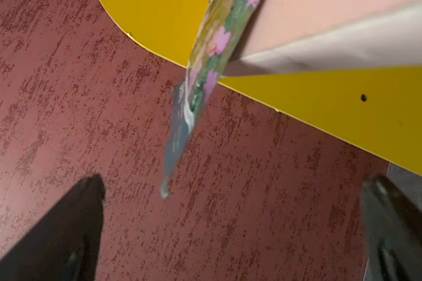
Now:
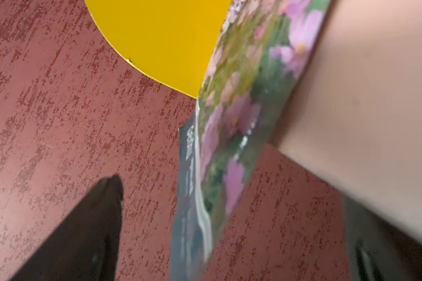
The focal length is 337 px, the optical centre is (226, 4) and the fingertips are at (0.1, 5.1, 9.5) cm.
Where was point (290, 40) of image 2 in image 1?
out of view
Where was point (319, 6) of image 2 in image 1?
out of view
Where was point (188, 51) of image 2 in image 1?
[181, 27]
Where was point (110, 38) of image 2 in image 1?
[116, 17]
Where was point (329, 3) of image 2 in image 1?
out of view
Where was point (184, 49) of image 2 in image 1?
[177, 26]
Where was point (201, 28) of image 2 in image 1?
[192, 4]
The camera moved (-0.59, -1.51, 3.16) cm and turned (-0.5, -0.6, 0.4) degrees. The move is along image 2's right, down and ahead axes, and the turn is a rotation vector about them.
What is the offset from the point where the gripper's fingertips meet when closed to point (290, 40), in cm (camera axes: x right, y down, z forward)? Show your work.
Same point in image 1: out of view, so can't triangulate
Depth ≈ 8.8 cm
Right of the camera = (x − centre x) × depth / focal length = (290 − 226) × 8.8 / 337 = 1.7 cm
Down from the camera = (y − centre y) × depth / focal length = (40 − 4) × 8.8 / 337 = 0.9 cm
Offset = (right, down, depth) − fingertips = (1.7, 0.9, 8.8) − (0.1, 5.1, 9.5) = (1.6, -4.2, -0.7) cm
Is that point where the fingertips would close? no
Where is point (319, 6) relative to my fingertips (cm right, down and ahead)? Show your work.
Same point in image 1: out of view, so can't triangulate
Depth ≈ 8.1 cm
Right of the camera = (x − centre x) × depth / focal length = (319 − 226) × 8.1 / 337 = 2.2 cm
Down from the camera = (y − centre y) × depth / focal length = (6 − 4) × 8.1 / 337 = 0.0 cm
Offset = (right, down, depth) − fingertips = (2.2, 0.0, 8.1) − (0.1, 5.1, 9.5) = (2.1, -5.1, -1.4) cm
Is that point where the fingertips would close? no
